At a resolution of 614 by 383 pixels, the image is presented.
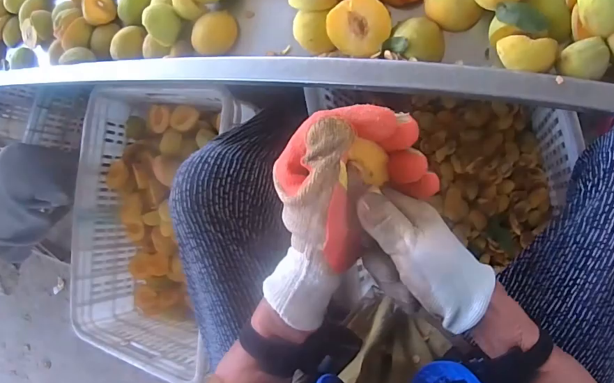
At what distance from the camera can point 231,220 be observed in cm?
42.6

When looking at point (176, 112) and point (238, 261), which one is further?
point (176, 112)

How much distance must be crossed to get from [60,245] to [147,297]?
1.437 feet

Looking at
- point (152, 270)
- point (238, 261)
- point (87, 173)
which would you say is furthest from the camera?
point (152, 270)

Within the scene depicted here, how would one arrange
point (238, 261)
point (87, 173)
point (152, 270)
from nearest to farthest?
1. point (238, 261)
2. point (87, 173)
3. point (152, 270)

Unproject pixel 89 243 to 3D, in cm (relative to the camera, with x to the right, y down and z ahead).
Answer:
(-44.5, 11.0, 79.5)

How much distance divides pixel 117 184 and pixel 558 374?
83.2cm

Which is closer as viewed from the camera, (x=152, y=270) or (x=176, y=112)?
(x=176, y=112)

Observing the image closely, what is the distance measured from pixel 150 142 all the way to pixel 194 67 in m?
0.464

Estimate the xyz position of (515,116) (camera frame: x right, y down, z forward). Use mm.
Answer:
(372, -130, 691)

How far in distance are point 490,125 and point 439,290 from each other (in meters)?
0.502

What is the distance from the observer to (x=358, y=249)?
33.6 cm

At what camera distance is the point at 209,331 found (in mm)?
474

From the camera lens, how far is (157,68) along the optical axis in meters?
0.509

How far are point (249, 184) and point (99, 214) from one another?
532 mm

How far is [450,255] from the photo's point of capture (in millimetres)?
294

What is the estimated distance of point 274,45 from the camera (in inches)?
18.47

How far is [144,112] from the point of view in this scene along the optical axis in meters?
0.881

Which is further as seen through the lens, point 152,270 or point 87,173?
point 152,270

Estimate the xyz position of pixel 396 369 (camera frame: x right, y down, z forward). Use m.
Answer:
(0.088, 0.178, 0.394)

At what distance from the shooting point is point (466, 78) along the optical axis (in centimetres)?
34.6

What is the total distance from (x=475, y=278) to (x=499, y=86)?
0.547 feet

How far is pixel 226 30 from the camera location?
0.489m
